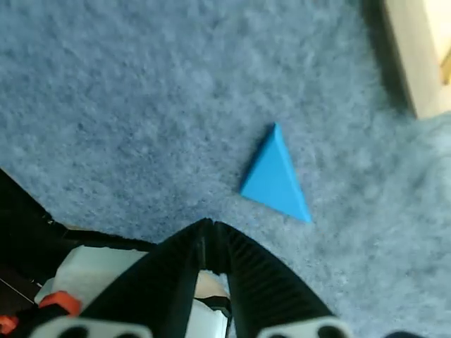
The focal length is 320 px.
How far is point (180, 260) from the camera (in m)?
0.101
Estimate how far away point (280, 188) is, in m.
0.136
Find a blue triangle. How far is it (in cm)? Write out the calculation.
Pixel: (276, 177)
Opposite edges: (239, 190), (294, 171)
Apparent span = √((294 − 239)² + (190 − 171)²) = 58 px
True span ≈ 2.5 cm
Depth = focal length × true span / apparent span = 320 × 2.5 / 58 = 13.8 cm
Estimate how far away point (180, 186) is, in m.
0.143
